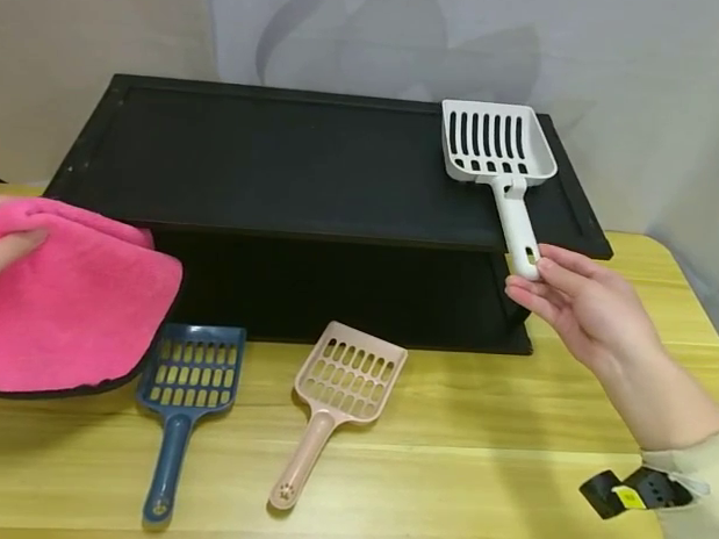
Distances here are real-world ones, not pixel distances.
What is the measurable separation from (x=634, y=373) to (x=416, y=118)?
37.2cm

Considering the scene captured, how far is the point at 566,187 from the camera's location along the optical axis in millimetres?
509

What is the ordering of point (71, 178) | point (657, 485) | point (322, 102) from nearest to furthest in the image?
point (657, 485), point (71, 178), point (322, 102)

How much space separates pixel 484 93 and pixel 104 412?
0.50 meters

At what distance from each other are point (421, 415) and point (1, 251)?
38.1 cm

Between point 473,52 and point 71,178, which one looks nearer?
point 71,178

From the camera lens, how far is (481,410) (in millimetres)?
557

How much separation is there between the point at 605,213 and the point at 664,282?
11.9 centimetres

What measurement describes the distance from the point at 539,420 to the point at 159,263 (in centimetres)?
39.1

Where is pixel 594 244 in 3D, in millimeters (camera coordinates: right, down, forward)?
(199, -24, 472)

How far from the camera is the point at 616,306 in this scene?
14.70 inches

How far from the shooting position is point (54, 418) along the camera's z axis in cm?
48.9

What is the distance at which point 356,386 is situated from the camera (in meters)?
0.55

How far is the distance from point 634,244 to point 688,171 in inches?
4.99

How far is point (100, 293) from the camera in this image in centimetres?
40.7

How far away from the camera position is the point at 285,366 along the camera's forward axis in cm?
56.3

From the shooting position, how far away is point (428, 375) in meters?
0.57

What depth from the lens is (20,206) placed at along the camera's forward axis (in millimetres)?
338

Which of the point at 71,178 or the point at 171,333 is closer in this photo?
the point at 71,178

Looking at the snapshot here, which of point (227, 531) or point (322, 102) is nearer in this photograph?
point (227, 531)

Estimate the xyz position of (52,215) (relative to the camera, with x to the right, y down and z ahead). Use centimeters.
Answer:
(-19.4, -3.8, 34.8)

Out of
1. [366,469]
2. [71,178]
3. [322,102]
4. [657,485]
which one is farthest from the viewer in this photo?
[322,102]

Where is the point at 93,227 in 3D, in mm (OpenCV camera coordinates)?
(-182, -32, 378)
